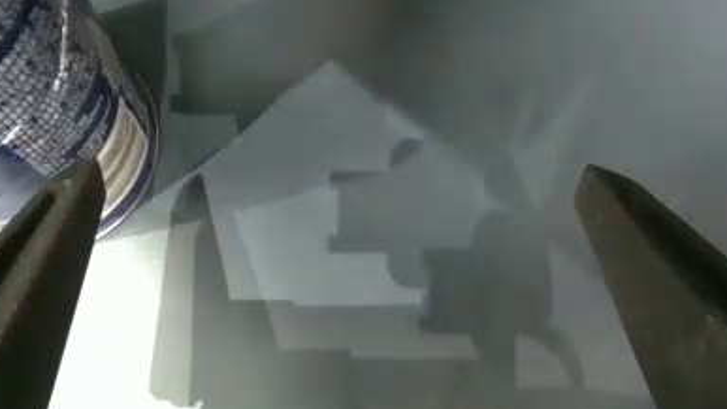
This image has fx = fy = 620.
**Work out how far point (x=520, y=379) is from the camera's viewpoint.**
7.8 inches.

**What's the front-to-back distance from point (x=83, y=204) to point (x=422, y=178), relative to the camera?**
4.0 inches.

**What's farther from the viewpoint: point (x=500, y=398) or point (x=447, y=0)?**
Point (x=447, y=0).

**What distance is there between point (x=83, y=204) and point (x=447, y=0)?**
6.5 inches.

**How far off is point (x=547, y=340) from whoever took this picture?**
8.0 inches.

